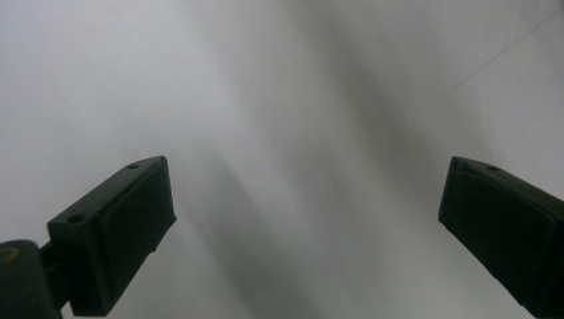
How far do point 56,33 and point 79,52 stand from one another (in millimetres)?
10

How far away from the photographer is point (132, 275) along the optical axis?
0.236 ft

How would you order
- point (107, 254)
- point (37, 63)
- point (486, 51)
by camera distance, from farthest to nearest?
point (486, 51), point (37, 63), point (107, 254)

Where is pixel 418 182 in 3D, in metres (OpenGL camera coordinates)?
(0.065, -0.011, -0.136)

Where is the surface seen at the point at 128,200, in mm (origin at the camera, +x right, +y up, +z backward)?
(-37, -10, -70)

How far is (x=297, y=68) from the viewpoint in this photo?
126mm

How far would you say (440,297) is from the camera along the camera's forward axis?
5.59 inches

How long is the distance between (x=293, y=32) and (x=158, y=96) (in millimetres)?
63

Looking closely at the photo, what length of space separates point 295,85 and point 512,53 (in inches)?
4.21

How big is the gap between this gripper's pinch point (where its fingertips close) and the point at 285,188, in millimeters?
19

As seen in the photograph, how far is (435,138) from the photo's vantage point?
13.6 cm

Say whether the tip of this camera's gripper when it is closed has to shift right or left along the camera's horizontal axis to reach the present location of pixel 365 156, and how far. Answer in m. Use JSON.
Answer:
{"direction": "right", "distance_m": 0.029}

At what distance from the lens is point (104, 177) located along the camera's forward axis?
11.8 centimetres

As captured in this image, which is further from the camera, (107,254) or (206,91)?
(206,91)

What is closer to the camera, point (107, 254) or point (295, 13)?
point (107, 254)

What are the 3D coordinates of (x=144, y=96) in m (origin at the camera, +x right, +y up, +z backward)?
(-0.056, 0.026, -0.118)

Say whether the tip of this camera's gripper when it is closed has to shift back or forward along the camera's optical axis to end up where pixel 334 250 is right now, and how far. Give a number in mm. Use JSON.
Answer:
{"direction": "forward", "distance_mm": 21}

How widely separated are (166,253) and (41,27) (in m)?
0.103

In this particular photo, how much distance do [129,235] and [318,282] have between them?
0.300 feet

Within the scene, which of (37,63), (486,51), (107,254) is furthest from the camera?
(486,51)

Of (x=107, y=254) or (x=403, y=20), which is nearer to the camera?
(x=107, y=254)

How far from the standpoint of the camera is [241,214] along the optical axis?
0.127m

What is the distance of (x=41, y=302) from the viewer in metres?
0.047

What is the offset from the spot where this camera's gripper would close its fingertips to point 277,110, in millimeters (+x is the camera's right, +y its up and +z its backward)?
(-11, 28, -13)

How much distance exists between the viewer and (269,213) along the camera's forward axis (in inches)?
5.05

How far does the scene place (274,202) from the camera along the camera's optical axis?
0.421 feet

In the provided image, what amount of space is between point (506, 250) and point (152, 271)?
12.5 cm
